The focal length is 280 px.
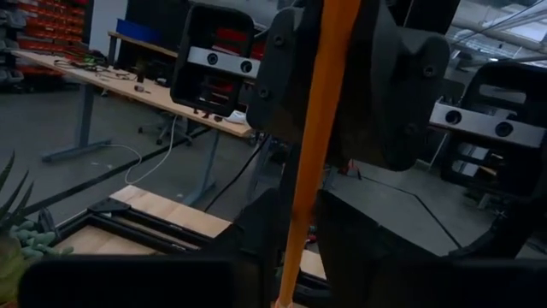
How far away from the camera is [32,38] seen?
3.166 meters

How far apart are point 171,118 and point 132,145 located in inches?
28.07

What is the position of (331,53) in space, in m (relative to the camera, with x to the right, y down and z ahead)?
(0.017, -0.031, 0.082)

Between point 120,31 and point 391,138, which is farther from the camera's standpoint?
point 120,31

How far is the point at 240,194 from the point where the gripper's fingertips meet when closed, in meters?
2.352

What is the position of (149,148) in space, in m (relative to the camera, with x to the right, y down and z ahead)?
(-1.238, -0.081, 2.723)

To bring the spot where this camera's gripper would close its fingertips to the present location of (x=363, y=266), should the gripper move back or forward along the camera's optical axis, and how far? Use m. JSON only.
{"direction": "back", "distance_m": 0.047}

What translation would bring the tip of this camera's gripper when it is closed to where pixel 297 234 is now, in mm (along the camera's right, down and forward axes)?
(-1, 12, 1)

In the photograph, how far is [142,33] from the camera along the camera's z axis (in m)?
3.535

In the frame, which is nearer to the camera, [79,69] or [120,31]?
[79,69]

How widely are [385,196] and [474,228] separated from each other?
1109 millimetres

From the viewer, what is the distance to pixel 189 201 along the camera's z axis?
201.8 cm

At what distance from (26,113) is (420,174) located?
5640 mm

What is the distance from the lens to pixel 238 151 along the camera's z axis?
132.74 inches

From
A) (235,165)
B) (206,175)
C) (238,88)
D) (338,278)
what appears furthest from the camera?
(235,165)

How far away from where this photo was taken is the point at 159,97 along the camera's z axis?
1917 mm

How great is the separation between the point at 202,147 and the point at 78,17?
8.212ft

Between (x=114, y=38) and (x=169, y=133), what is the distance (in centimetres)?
170.5

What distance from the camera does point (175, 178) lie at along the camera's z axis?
233.9 cm

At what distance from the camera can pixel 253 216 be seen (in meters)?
0.080

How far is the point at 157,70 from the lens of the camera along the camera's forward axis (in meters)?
2.556

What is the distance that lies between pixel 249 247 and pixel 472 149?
0.127 meters

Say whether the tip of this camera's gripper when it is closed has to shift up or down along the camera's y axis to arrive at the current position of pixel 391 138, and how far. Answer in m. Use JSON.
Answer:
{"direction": "up", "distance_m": 0.026}

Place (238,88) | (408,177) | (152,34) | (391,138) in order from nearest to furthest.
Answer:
(391,138), (238,88), (152,34), (408,177)

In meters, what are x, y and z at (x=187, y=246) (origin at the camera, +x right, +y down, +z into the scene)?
(-0.174, 0.179, 0.548)

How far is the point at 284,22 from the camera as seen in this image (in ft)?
0.386

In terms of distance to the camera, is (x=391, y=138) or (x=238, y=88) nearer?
(x=391, y=138)
